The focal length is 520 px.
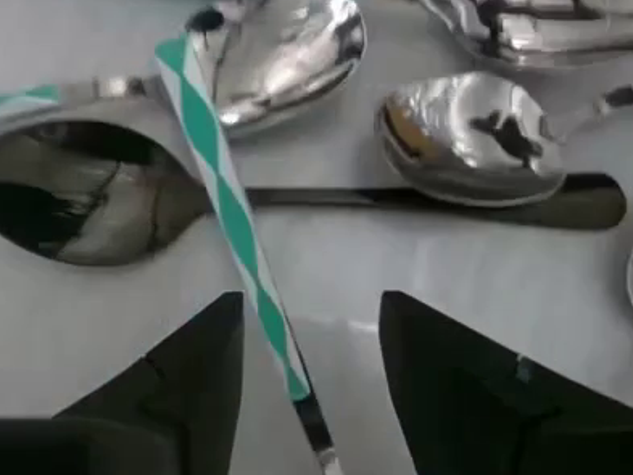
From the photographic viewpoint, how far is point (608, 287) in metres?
0.143

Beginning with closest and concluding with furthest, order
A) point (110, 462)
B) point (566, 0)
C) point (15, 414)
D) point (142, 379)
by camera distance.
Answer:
point (110, 462) < point (142, 379) < point (15, 414) < point (566, 0)

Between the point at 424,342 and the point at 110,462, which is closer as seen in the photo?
the point at 110,462

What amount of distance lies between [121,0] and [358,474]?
14.8cm

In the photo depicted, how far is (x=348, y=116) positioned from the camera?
14.8 cm

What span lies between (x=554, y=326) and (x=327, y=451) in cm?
6.5

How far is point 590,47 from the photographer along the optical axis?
0.465 ft

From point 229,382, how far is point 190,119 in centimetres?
6.8

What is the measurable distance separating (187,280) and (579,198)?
105mm

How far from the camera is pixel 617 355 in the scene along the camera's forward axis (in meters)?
0.139

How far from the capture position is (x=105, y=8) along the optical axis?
0.150 m

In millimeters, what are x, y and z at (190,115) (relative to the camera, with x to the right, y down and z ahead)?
(-31, -30, 124)

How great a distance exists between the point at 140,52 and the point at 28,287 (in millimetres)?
74

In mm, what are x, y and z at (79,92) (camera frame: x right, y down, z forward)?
(-66, -40, 138)

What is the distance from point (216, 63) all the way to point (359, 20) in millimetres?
39

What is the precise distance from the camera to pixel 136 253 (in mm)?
129

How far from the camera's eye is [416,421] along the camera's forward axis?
90 millimetres

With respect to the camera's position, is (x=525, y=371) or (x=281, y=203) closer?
(x=525, y=371)

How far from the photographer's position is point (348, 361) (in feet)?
0.431

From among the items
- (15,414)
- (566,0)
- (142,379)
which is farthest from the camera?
(566,0)

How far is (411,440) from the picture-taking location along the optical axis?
0.306 feet

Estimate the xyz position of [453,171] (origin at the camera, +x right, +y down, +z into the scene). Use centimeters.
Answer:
(3.3, -1.6, 13.1)
